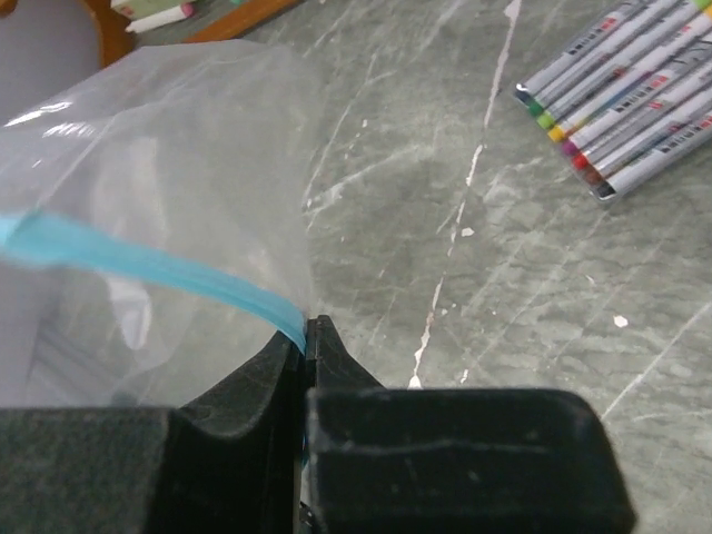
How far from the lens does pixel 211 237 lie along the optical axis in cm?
47.4

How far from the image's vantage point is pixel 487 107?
35.2cm

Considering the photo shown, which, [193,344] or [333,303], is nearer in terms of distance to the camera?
[333,303]

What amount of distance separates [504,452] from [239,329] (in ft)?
1.46

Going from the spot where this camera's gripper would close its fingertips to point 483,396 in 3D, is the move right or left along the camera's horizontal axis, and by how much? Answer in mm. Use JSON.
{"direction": "right", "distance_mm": 24}

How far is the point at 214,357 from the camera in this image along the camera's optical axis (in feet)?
1.55

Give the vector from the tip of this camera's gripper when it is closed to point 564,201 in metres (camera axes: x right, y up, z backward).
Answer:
(0.150, 0.061, -0.174)

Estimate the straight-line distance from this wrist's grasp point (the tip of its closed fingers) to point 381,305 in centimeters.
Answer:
23.8

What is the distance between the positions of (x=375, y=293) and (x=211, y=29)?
0.32 metres

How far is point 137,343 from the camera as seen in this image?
53.7 centimetres

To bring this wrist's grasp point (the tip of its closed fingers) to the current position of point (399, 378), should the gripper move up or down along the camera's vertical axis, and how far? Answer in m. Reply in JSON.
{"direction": "down", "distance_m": 0.068}

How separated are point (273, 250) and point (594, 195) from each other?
0.26 meters

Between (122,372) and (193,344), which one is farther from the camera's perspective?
(122,372)

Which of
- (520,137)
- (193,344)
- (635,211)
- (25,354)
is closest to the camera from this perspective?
(635,211)

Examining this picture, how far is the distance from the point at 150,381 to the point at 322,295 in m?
0.25

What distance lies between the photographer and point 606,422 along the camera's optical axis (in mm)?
303

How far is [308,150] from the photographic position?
43.0 centimetres

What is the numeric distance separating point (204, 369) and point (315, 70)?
1.010ft

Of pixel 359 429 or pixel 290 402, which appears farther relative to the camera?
pixel 290 402

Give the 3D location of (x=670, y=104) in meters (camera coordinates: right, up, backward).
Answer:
(0.181, 0.094, -0.287)

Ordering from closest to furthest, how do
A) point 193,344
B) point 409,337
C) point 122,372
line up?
point 409,337 < point 193,344 < point 122,372

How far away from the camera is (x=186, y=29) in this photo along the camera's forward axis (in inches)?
20.16

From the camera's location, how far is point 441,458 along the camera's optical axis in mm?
32

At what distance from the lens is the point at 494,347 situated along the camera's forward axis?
1.112ft

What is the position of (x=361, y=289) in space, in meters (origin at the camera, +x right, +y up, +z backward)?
(0.003, -0.019, -0.395)

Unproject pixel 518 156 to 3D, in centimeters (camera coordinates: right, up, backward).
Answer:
(11.2, 7.6, -33.9)

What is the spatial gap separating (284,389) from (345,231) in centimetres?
32.2
